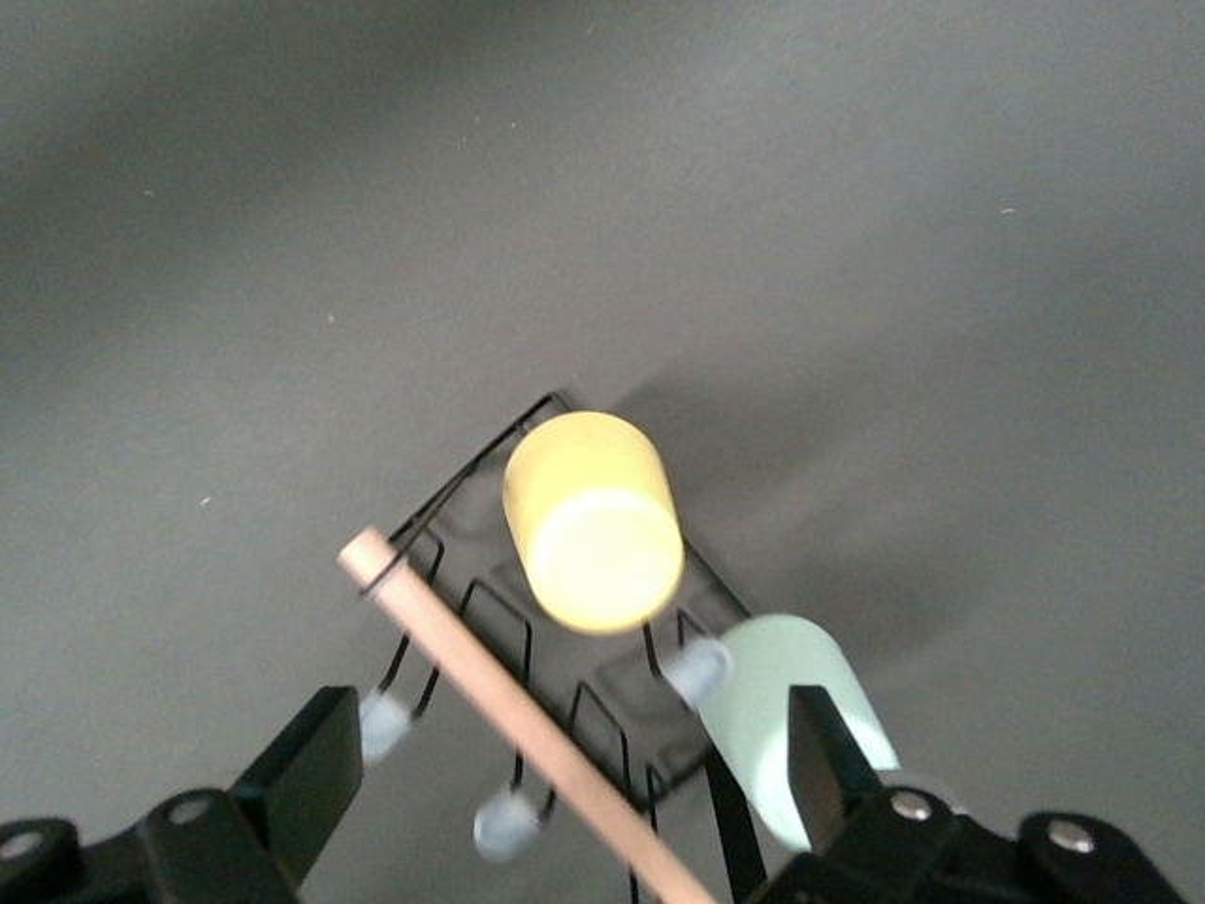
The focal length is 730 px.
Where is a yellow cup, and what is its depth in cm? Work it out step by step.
Pixel: (588, 503)
Endpoints: (518, 547), (669, 497)
Size in pixels = sqrt((669 - 518)**2 + (547 - 497)**2) = 159 px
Actual size ~ 5.8 cm
Distance from the camera = focal length * actual size / size in pixels = 730 * 5.8 / 159 = 26.6 cm
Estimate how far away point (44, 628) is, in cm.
41.7
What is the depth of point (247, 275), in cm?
38.7
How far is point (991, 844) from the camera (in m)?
0.103
